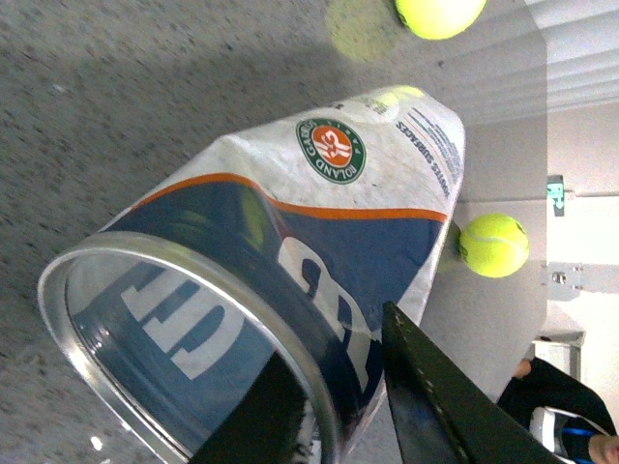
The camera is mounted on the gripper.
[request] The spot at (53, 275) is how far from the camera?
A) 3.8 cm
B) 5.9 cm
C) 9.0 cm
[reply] C)
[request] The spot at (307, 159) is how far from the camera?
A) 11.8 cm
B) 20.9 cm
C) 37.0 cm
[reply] A)
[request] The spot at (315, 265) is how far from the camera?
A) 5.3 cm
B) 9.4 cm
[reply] B)
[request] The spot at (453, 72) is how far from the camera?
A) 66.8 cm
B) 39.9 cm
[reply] B)
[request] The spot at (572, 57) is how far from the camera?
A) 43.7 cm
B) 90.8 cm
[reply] B)
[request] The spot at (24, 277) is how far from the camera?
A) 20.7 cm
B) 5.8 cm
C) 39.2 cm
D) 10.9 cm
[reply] D)
